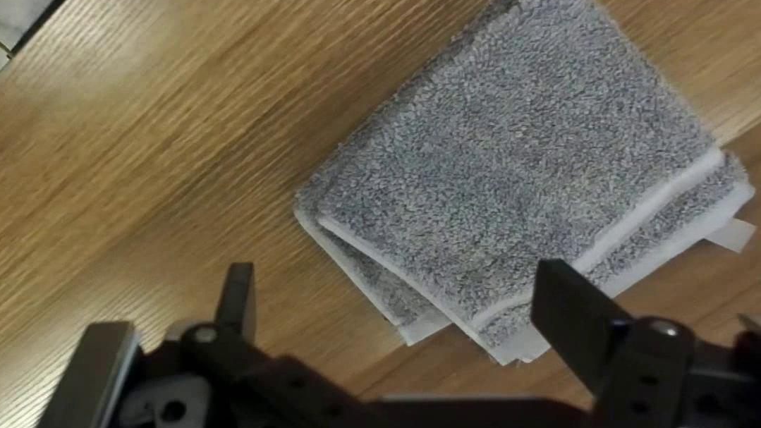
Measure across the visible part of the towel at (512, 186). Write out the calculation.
Actual size ≈ 20.3 cm
Edge pixels: (377, 306), (650, 66)
Apparent size = √((650 − 377)² + (306 − 66)²) = 363 px
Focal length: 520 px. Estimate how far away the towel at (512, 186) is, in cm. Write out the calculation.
Depth = focal length × actual size ÷ apparent size = 520 × 20.3 ÷ 363 = 29.1 cm
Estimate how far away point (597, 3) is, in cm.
26.1
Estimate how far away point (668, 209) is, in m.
0.28
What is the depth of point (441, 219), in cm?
30.4
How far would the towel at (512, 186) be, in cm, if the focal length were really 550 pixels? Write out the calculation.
Depth = focal length × actual size ÷ apparent size = 550 × 20.3 ÷ 363 = 30.8 cm
